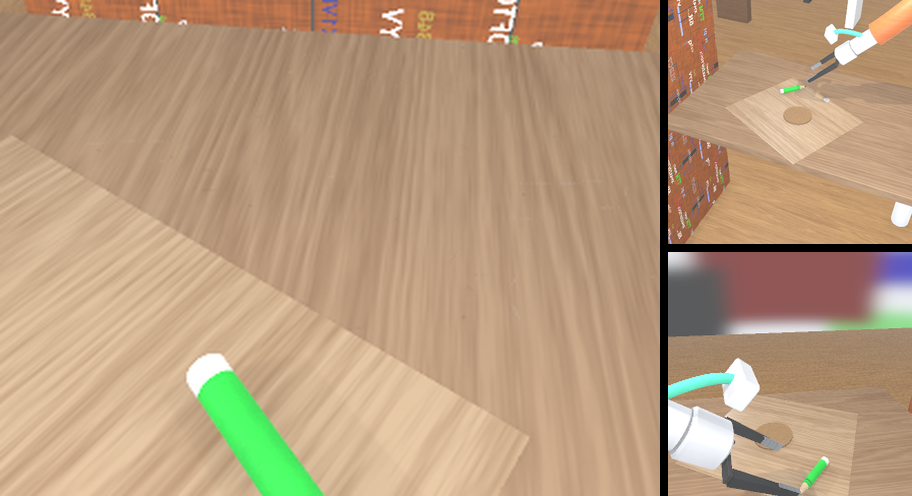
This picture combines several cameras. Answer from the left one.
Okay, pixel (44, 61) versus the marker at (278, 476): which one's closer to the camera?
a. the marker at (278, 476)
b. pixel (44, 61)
a
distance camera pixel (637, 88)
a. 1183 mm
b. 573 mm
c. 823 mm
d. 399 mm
d
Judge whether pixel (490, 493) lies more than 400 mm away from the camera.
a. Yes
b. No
b
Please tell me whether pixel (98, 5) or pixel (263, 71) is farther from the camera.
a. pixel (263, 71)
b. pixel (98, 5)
b
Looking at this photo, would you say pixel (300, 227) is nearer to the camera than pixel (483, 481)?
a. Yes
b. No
b
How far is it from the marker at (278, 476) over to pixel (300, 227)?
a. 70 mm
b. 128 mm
b
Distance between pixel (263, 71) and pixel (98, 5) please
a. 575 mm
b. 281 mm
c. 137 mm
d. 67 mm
b
